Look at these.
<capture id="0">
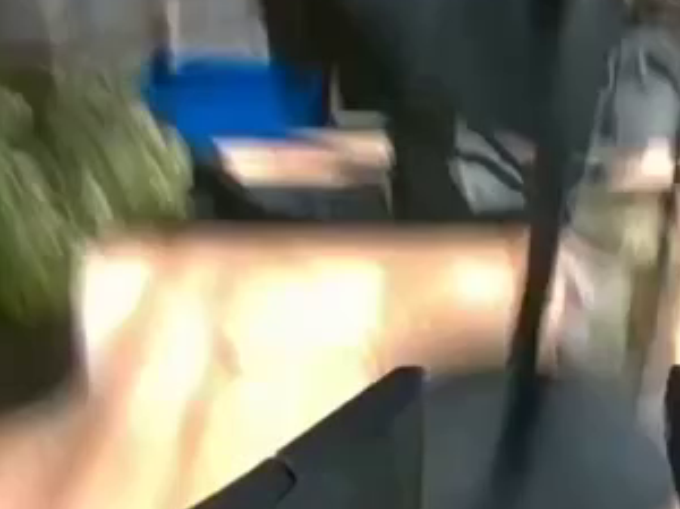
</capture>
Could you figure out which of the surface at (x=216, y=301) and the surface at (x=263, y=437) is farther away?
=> surface at (x=216, y=301)
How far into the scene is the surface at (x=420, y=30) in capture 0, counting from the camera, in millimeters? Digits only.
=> 131
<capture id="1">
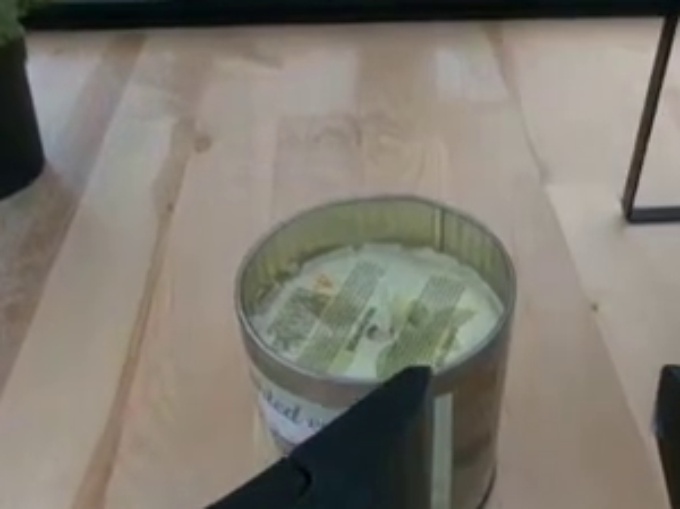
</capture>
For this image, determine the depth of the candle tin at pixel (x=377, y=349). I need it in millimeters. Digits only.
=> 206
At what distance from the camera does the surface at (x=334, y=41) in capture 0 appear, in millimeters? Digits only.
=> 139
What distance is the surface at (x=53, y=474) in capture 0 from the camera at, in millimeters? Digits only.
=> 385
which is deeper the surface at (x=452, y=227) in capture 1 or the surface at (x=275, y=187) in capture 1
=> surface at (x=275, y=187) in capture 1
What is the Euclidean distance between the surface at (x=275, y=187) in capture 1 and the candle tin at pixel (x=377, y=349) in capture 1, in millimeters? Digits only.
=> 202
